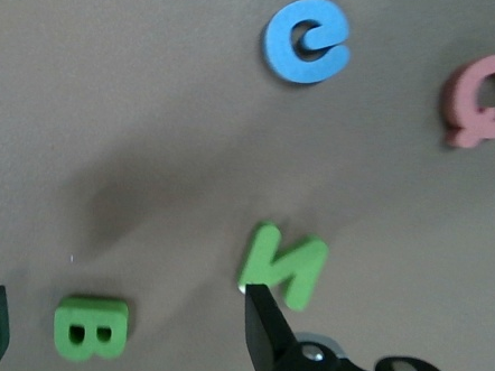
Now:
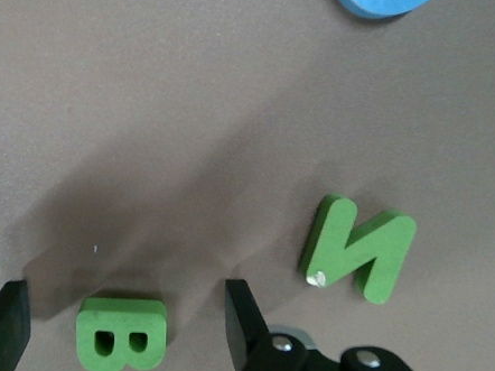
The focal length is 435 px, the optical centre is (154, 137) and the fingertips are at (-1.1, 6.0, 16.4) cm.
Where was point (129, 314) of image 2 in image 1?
[97, 311]
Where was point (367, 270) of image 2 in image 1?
[289, 284]
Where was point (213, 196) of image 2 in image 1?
[168, 219]
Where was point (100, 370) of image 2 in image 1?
[73, 357]
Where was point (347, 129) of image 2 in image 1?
[276, 169]
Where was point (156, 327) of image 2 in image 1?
[118, 323]
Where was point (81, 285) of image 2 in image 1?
[58, 287]
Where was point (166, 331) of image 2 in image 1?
[127, 326]
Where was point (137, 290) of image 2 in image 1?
[104, 292]
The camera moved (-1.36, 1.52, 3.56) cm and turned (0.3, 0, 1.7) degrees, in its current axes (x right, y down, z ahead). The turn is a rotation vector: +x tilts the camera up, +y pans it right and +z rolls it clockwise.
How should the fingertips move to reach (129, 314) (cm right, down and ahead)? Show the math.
Same point in image 1: (97, 311)
Lens distortion: small
With the camera's turn undone = (97, 311) rotated by (-0.3, 0, -1.7) degrees = (102, 315)
Parallax in x = 102 - 129 = -27 px
Pixels from centre = 102 - 154 = -52 px
Depth = (focal length · move right - pixels from centre · move ahead) / parallax = (435 · (-1.36) - (-52) · 3.56) / (-27) = (-591.6 - (-185.12)) / (-27) = -406.48 / (-27) = 15.1 cm
Right of the camera = (x - centre x) · depth / focal length = (129 - 154) · 15.1 / 435 = -0.9 cm
Down from the camera = (y - centre y) · depth / focal length = (314 - 137) · 15.1 / 435 = 6.1 cm
Offset = (right, down, depth) - fingertips = (-0.9, 6.1, 15.1) - (-1.1, 6.0, 16.4) = (0.2, 0.1, -1.3) cm
Between the fingers? yes
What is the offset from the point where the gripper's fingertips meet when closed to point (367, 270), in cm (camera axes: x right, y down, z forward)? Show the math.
Same point in image 1: (289, 284)
Lens distortion: small
With the camera's turn undone = (289, 284) rotated by (-0.3, 0, -1.7) degrees = (294, 282)
Parallax in x = 294 - 367 = -73 px
Pixels from centre = 294 - 154 = 140 px
Depth = (focal length · move right - pixels from centre · move ahead) / parallax = (435 · (-1.36) - 140 · 3.56) / (-73) = (-591.6 - 498.4) / (-73) = -1090 / (-73) = 14.9 cm
Right of the camera = (x - centre x) · depth / focal length = (367 - 154) · 14.9 / 435 = 7.3 cm
Down from the camera = (y - centre y) · depth / focal length = (270 - 137) · 14.9 / 435 = 4.6 cm
Offset = (right, down, depth) - fingertips = (7.3, 4.6, 14.9) - (-1.1, 6.0, 16.4) = (8.4, -1.4, -1.5) cm
Between the fingers? no
